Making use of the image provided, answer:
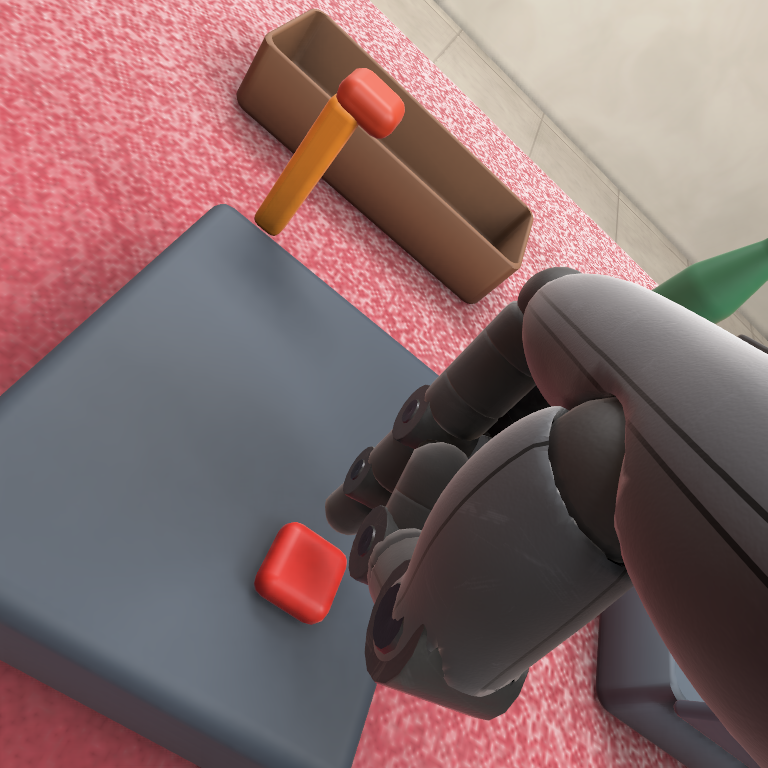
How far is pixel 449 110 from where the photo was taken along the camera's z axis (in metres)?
0.586

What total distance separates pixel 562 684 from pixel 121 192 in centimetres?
35.0

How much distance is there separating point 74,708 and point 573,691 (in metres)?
0.251

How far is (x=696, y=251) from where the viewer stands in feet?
11.139

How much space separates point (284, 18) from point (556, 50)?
2.976 metres

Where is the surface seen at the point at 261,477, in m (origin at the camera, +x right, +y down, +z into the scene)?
(-0.042, 0.032, 0.204)

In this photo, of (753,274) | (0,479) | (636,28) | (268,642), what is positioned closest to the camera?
(0,479)

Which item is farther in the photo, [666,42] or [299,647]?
[666,42]

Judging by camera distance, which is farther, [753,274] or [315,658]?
[753,274]

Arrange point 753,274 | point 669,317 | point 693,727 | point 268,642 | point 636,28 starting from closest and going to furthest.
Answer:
point 669,317, point 268,642, point 693,727, point 753,274, point 636,28

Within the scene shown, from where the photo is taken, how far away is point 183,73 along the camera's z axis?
37.4 cm

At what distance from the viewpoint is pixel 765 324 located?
3558 mm

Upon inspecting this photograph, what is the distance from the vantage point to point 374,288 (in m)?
0.386

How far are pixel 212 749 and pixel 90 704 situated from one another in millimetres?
44

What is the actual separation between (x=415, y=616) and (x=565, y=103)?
348.5 centimetres

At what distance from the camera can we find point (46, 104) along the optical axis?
30.0 centimetres

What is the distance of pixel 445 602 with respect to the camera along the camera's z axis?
0.094 metres

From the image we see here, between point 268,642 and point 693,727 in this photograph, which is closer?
point 268,642

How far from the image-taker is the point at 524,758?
0.285 meters

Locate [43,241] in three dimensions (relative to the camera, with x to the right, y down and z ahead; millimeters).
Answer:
(-152, -64, 264)

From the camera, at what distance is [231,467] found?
0.199 meters

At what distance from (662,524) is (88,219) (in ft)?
0.960

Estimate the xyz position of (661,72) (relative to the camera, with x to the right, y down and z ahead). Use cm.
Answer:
(135.4, -152.0, 287.4)
